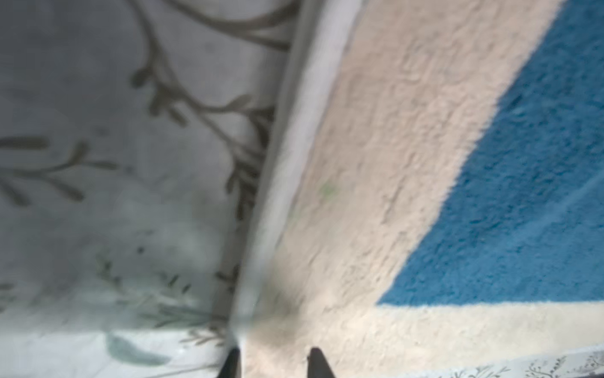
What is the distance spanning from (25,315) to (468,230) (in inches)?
5.28

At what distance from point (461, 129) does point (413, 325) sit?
8.8cm

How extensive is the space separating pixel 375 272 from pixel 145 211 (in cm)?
7.6

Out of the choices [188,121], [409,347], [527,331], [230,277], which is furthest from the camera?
[527,331]

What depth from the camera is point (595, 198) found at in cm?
10.7

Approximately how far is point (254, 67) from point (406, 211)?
2.28 inches

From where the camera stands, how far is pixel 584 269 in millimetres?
143

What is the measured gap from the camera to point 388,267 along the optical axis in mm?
103

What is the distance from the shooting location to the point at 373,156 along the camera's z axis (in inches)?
3.00

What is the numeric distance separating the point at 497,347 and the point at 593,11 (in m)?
0.170

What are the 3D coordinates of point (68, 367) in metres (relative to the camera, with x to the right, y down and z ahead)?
(-0.076, 0.054, 0.085)

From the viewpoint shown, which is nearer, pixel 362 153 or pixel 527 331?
pixel 362 153

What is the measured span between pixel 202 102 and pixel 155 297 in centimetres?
5.7

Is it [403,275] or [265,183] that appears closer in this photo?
[265,183]

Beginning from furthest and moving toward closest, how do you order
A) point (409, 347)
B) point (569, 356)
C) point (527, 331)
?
point (569, 356) > point (527, 331) > point (409, 347)

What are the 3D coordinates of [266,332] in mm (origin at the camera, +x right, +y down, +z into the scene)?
(-14, 51, 106)

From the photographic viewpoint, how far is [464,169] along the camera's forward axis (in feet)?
0.271

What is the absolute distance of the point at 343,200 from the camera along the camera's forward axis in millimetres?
83

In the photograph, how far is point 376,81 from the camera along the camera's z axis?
0.218ft

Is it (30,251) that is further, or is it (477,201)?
(477,201)

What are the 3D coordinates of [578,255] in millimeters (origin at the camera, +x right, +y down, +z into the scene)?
(114, 26, 131)

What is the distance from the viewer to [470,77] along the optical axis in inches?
2.72

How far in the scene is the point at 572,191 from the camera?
3.90 inches
